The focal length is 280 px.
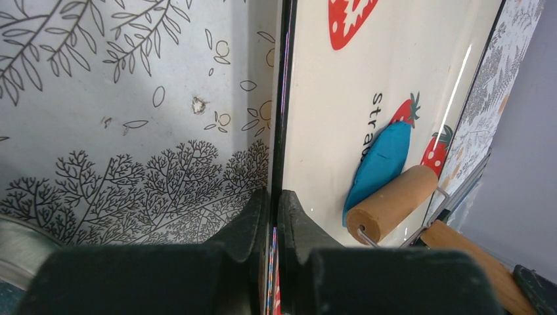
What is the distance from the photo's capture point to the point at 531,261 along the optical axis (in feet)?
2.16

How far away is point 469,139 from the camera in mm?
436

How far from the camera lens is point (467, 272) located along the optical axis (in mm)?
31

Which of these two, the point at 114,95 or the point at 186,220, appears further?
the point at 186,220

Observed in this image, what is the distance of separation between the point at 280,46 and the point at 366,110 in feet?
0.29

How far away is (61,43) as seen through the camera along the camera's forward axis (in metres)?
0.08

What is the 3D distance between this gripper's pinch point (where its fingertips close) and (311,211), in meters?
0.05

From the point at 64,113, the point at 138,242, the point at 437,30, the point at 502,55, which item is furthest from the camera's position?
the point at 502,55

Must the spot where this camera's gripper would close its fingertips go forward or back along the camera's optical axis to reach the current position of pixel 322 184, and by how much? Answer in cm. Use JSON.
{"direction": "forward", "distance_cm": 4.0}

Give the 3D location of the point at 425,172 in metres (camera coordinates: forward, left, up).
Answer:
(0.256, -0.132, -0.011)

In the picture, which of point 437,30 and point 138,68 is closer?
point 138,68

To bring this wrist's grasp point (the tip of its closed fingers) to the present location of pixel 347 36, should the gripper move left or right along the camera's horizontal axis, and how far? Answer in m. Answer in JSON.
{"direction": "right", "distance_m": 0.038}

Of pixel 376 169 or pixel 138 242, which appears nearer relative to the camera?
pixel 138 242

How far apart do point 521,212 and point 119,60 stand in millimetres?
808

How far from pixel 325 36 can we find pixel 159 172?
0.329 feet

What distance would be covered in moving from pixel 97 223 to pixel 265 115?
81 mm

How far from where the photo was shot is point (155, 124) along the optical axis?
10.2 centimetres

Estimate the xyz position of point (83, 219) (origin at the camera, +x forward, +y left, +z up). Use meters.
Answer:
(0.097, 0.068, -0.021)

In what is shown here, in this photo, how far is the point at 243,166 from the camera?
0.452 ft

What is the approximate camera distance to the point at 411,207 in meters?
0.23

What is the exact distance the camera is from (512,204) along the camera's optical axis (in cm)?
62.9

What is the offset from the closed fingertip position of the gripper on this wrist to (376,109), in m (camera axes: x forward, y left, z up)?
(0.049, -0.070, 0.055)

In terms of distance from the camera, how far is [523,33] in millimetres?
412

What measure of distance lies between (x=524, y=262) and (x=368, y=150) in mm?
733

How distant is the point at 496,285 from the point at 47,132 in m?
0.26

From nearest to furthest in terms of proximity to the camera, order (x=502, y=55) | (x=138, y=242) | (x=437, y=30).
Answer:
(x=138, y=242)
(x=437, y=30)
(x=502, y=55)

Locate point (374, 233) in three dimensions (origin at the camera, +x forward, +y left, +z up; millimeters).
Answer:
(204, -68, -53)
